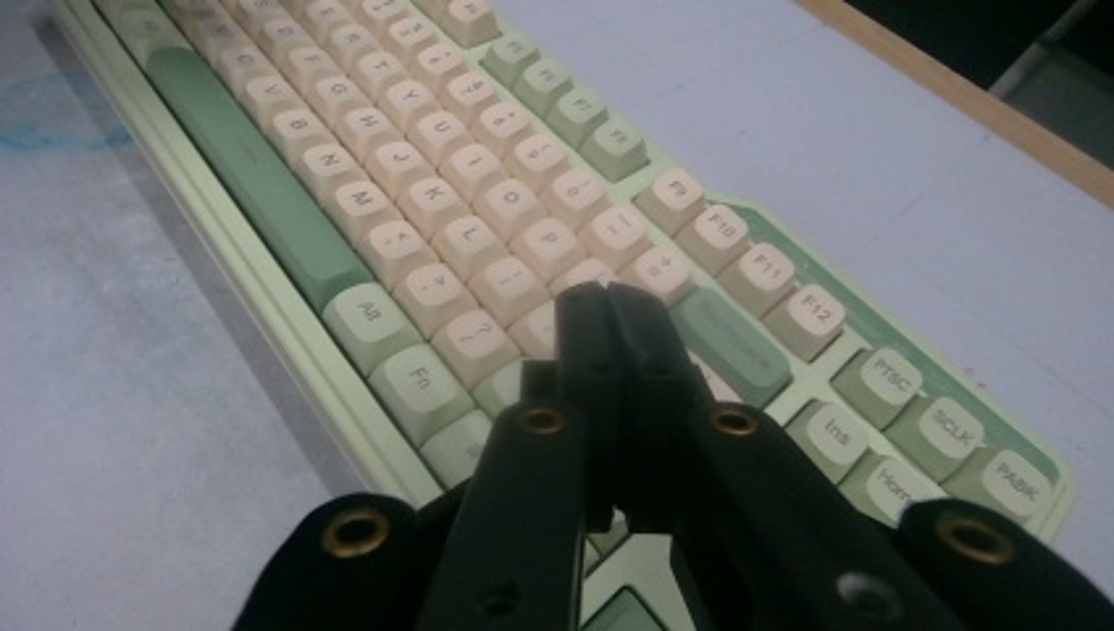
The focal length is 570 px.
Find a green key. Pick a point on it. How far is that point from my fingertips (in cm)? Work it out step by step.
Where the fingertips would meet: at (601, 348), depth ≈ 11.2 cm
Green key: at (729, 345), depth ≈ 15.8 cm
Forward = object depth - fingertip depth = 15.8 - 11.2 = 4.6 cm
Right of the fingertips ≈ 3.9 cm
Down from the fingertips ≈ 0.2 cm
Straight-line distance = sqrt(forward^2 + right^2 + down^2) = sqrt(4.6^2 + 3.9^2 + 0.2^2) = 6.0 cm
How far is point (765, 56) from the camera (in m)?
0.326
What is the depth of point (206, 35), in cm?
19.7
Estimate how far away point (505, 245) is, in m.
0.174
